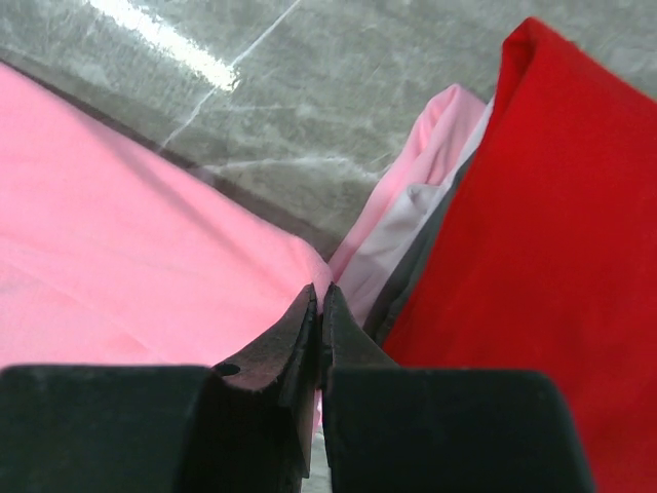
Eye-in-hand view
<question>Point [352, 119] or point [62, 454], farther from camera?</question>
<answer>point [352, 119]</answer>
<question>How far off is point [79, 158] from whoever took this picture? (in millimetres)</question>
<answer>191 mm</answer>
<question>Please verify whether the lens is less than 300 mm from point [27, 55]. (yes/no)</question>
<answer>yes</answer>
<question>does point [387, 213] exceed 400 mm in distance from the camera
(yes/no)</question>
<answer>no</answer>
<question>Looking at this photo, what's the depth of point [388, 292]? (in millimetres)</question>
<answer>207 mm</answer>
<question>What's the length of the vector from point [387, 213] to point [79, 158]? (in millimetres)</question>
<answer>153 mm</answer>
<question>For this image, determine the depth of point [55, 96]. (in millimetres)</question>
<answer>197 mm</answer>
